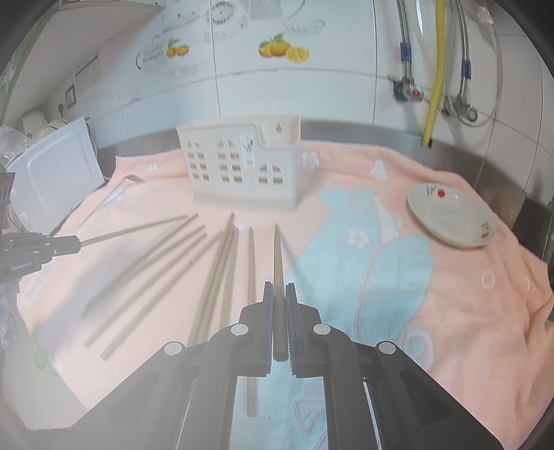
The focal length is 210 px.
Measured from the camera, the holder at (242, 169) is 300 mm away.
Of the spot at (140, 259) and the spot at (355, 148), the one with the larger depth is the spot at (355, 148).
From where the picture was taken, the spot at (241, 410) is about 130 mm away.
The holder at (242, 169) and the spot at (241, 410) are 295 mm apart.
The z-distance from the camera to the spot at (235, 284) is 233 mm.
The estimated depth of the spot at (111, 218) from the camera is 349 mm.
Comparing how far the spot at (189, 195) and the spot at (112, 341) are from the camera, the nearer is the spot at (112, 341).
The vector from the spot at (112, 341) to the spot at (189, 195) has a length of 303 mm.
